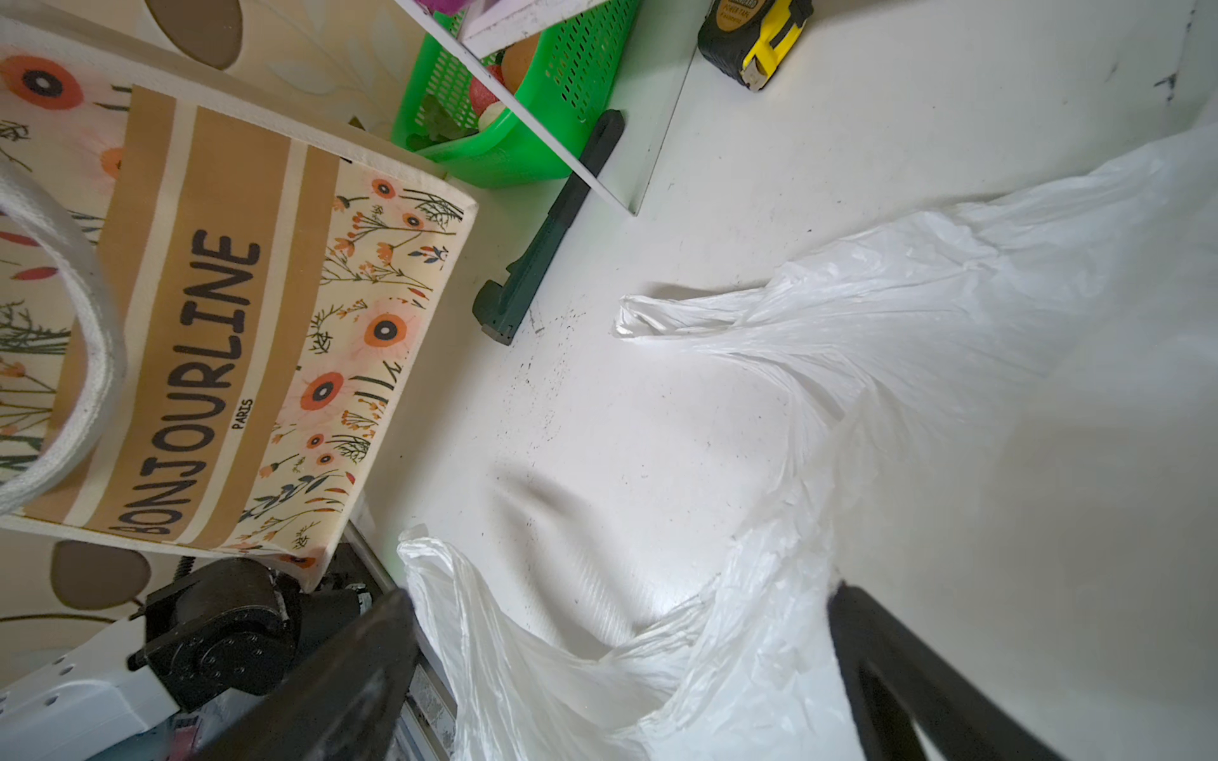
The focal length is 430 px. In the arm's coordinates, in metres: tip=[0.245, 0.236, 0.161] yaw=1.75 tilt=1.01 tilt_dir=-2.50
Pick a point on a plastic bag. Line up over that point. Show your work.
Plastic bag: at (974, 339)
Where the gripper would land: (800, 581)
Offset right in the image ≈ 0.092 m
Offset up in the image ≈ 0.095 m
Image right, in the arm's axes = (cos(yaw), sin(yaw)) = (cos(1.75), sin(1.75)) = (-0.178, 0.984)
Image up, in the arm's axes = (-sin(yaw), cos(yaw)) = (-0.984, -0.178)
Move = offset right × image right + offset up × image up = 0.092 × (-0.178, 0.984) + 0.095 × (-0.984, -0.178) = (-0.110, 0.074) m
Goal = tip + move = (0.245, 0.236) + (-0.110, 0.074) = (0.135, 0.310) m
Length of the move = √((-0.110)² + 0.074²) = 0.133 m
Lined up before the move (within 0.02 m)? 0.133 ≥ 0.02, so no
